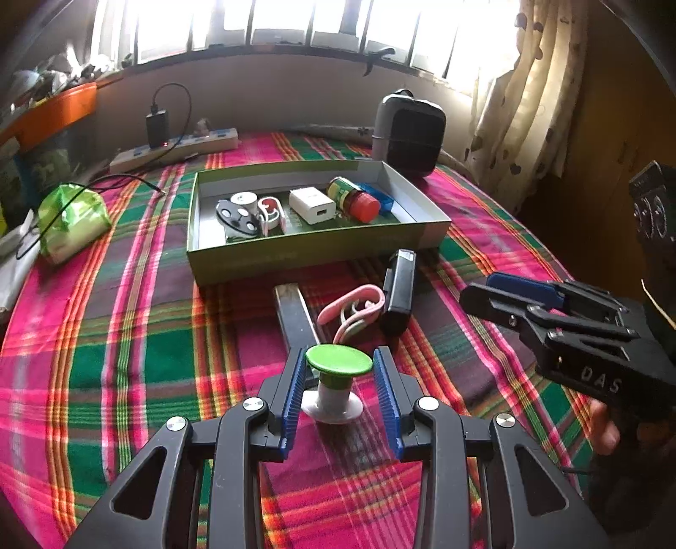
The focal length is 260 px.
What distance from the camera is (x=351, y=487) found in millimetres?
107

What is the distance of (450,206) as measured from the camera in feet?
1.12

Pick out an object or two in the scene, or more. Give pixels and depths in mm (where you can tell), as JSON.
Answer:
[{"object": "green cardboard box", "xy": [312, 253], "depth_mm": 201}, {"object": "dark flat bar", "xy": [295, 317], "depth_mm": 167}, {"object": "green-topped white spool", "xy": [338, 380], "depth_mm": 116}, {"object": "white charger", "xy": [312, 206], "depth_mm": 238}, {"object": "green plastic bag", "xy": [71, 220]}, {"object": "pink clip", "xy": [352, 310], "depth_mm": 173}]

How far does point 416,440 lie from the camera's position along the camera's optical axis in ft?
0.22

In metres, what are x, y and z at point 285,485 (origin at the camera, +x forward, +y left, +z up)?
(0.103, 0.027, -0.101)

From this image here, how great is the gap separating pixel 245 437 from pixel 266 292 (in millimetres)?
134

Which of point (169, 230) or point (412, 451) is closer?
point (412, 451)

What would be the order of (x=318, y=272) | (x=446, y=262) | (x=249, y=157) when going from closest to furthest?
(x=318, y=272) → (x=446, y=262) → (x=249, y=157)

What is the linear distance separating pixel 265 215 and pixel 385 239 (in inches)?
4.32

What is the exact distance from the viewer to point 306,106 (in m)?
0.51

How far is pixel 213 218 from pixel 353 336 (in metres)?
0.18

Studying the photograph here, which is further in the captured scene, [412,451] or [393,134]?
[393,134]

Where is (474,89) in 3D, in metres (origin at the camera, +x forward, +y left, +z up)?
(0.488, -0.378, 0.544)

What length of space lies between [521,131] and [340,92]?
59.4 cm

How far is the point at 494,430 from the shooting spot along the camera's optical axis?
0.200 feet

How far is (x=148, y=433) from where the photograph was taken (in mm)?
102

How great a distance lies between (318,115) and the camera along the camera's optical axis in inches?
21.06

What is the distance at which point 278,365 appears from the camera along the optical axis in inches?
5.95
